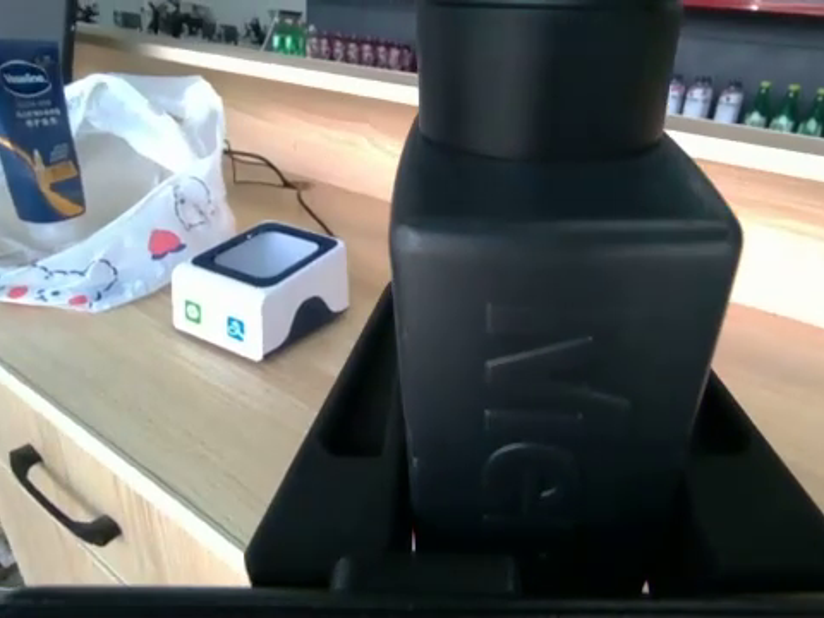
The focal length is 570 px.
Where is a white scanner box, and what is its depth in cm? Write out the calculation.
Pixel: (261, 289)
Edge pixels: (183, 330), (344, 250)
Apparent span = √((344 − 183)² + (330 − 250)²) = 180 px
Actual span ≈ 13.9 cm
Depth = focal length × actual span / apparent span = 570 × 13.9 / 180 = 44.0 cm
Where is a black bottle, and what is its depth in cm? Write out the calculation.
Pixel: (567, 230)
Edge pixels: (393, 279), (732, 279)
Apparent span = 732 − 393 = 339 px
Actual span ≈ 3.4 cm
Depth = focal length × actual span / apparent span = 570 × 3.4 / 339 = 5.7 cm
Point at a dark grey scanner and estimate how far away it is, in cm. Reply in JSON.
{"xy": [536, 471], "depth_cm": 6.9}
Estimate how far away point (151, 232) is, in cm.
49.0
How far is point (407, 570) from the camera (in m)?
0.06
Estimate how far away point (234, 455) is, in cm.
34.0
